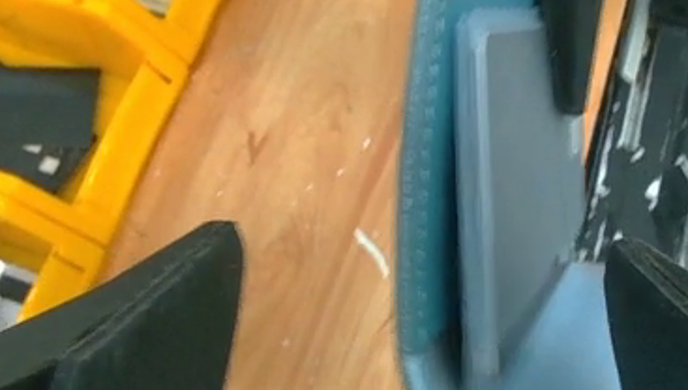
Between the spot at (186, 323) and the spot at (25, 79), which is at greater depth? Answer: spot at (25, 79)
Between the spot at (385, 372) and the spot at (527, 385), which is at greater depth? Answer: spot at (385, 372)
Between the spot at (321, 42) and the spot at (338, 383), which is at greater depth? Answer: spot at (321, 42)
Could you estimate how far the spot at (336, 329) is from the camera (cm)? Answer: 47.5
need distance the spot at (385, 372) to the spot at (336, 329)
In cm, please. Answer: 3.7
